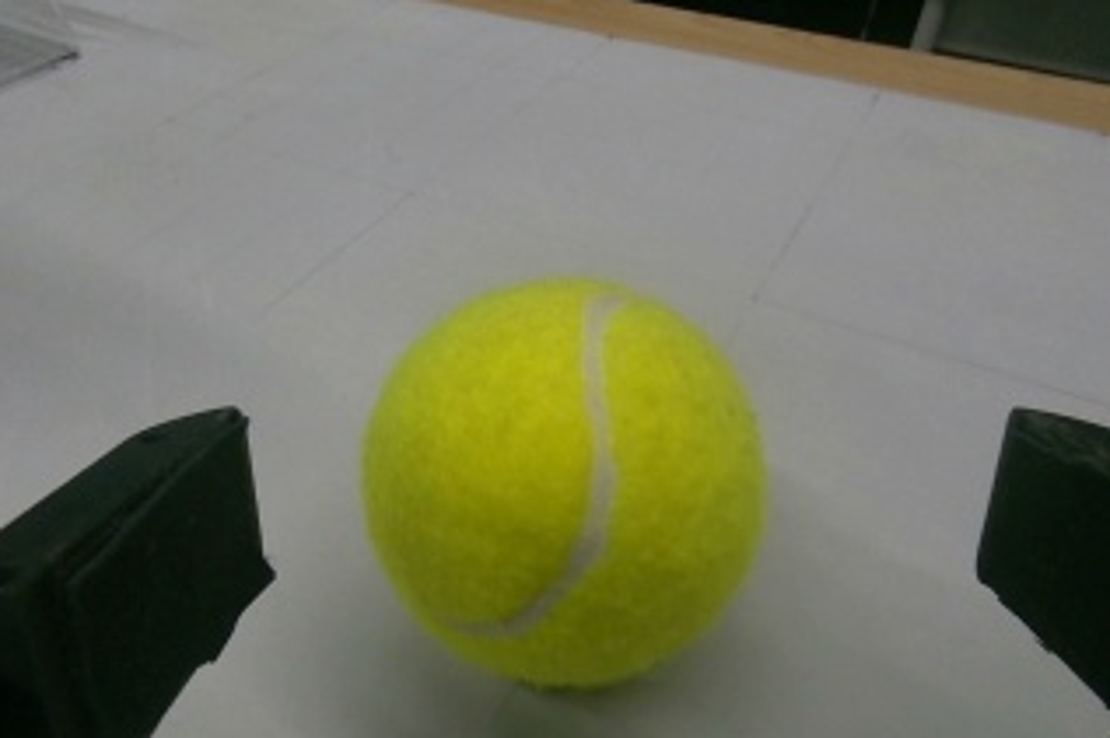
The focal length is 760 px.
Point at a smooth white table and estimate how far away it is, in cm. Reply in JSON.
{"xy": [954, 260], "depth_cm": 22.5}
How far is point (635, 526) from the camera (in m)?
0.099
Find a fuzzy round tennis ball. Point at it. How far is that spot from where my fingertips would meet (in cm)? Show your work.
Where the fingertips would meet: at (615, 460), depth ≈ 11.2 cm
Fuzzy round tennis ball: at (565, 480), depth ≈ 9.8 cm
Forward = object depth − fingertip depth = 9.8 − 11.2 = -1.4 cm
Right of the fingertips ≈ -0.8 cm
Down from the fingertips ≈ 0.2 cm
Total distance = √(forward² + right² + down²) = √((-1.4)² + (-0.8)² + 0.2²) = 1.6 cm
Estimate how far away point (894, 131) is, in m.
0.278
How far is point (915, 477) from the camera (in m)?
0.171
